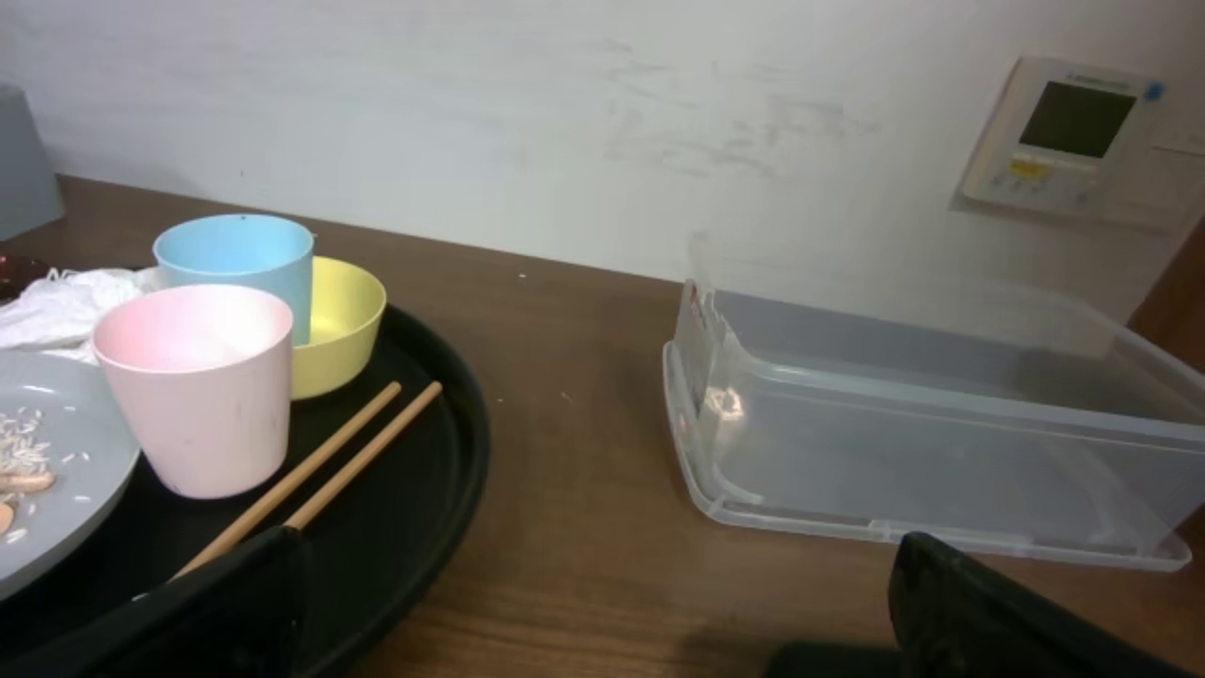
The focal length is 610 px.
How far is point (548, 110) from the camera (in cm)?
55.4
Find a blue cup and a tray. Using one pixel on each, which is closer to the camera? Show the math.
Blue cup: pixel (249, 251), depth ≈ 36.1 cm
Tray: pixel (383, 537), depth ≈ 28.9 cm
Comparison: 28.9 < 36.1
Closer: tray
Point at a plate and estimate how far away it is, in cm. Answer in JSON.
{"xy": [57, 387], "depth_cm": 32.1}
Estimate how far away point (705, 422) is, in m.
0.34
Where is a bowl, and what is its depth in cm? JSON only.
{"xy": [349, 290], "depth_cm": 41.3}
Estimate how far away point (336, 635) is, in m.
0.24
